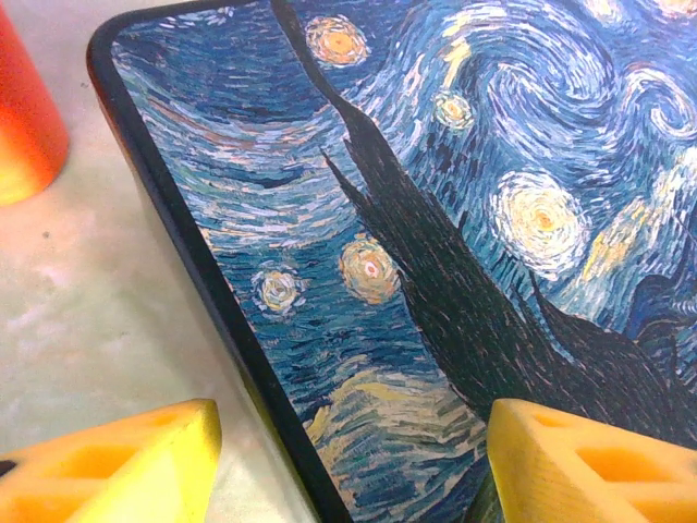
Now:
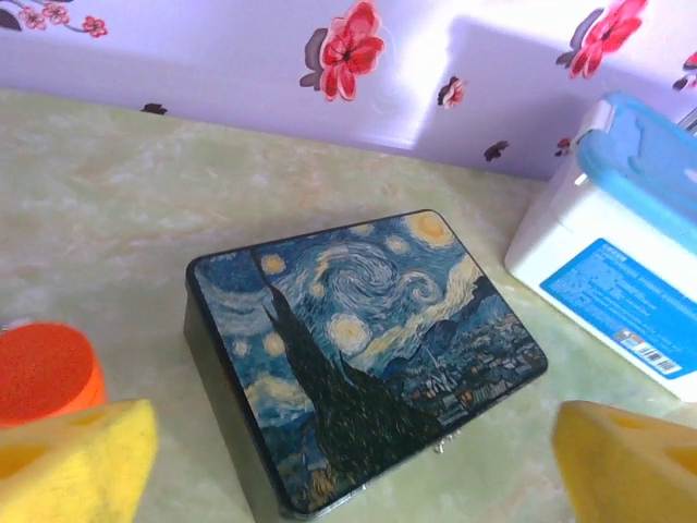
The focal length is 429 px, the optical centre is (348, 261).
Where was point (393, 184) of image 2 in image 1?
out of view
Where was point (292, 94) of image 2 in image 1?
out of view
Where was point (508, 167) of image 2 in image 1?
out of view
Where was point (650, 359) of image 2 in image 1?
out of view
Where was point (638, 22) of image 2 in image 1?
out of view
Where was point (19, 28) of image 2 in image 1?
out of view
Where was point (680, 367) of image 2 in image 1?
out of view
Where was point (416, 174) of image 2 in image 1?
out of view
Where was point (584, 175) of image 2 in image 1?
out of view
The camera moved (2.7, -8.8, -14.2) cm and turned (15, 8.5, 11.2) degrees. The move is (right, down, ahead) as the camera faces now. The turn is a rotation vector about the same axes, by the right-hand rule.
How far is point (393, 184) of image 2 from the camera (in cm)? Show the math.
Same point in image 1: out of view, so can't triangulate
Depth by eye ≈ 56.0 cm
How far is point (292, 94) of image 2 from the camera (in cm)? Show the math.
Same point in image 1: out of view, so can't triangulate
Depth by eye ≈ 51.6 cm
